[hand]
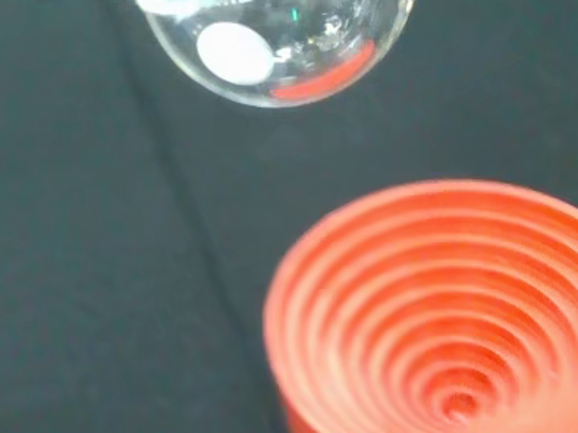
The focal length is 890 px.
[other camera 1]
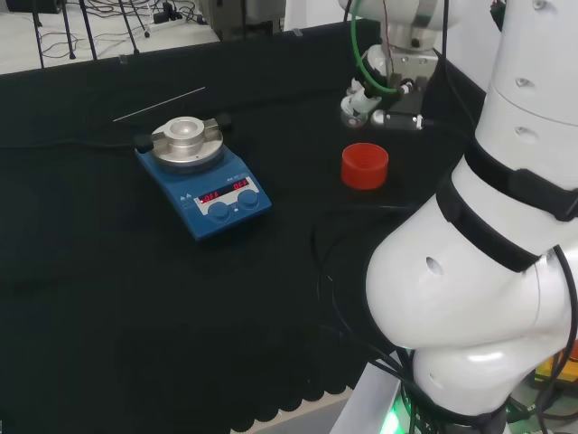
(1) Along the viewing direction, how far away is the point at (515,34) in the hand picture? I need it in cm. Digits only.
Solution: 38.5
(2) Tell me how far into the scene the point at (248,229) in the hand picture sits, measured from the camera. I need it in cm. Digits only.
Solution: 33.6
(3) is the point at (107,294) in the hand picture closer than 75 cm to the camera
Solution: yep
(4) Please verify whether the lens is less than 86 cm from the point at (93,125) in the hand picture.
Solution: yep
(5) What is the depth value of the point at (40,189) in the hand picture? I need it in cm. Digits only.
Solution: 36.1
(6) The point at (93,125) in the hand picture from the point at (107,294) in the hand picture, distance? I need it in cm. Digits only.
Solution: 9.1
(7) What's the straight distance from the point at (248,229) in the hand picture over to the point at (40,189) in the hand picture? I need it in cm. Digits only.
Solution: 9.1
